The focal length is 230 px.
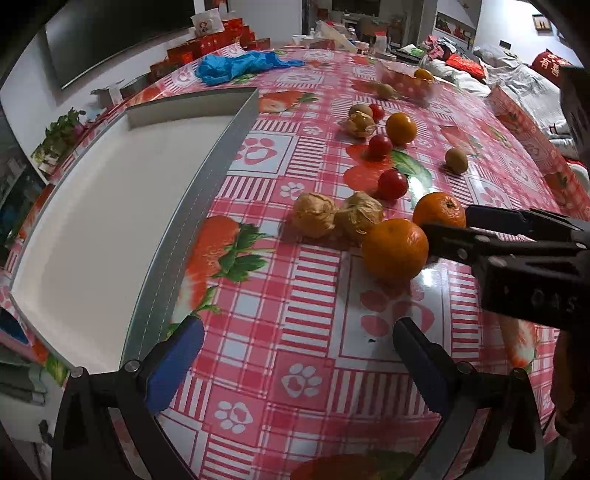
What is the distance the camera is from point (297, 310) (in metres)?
0.121

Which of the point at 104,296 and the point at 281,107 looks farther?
the point at 281,107

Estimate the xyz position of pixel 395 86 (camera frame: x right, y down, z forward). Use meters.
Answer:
(0.157, -0.264, 0.266)

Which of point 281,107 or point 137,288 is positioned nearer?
point 137,288

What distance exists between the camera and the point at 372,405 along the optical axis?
93mm

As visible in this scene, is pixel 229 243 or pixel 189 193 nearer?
pixel 189 193

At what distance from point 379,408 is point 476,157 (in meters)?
0.301

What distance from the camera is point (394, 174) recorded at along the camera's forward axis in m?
0.148

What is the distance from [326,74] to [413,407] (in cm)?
48.0

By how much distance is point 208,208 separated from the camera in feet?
0.492

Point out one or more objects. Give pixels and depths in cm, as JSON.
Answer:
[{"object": "grey-walled white tray", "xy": [207, 185], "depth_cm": 14.0}]

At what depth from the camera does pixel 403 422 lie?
8.6 cm

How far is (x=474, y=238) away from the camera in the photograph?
0.085m

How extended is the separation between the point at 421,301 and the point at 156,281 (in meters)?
0.147

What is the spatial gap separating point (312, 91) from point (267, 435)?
0.376 m

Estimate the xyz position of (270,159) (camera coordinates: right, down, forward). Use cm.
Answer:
(-2.3, -8.0, 18.4)

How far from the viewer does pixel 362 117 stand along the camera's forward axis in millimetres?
186

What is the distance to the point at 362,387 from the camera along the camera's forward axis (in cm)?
9.9
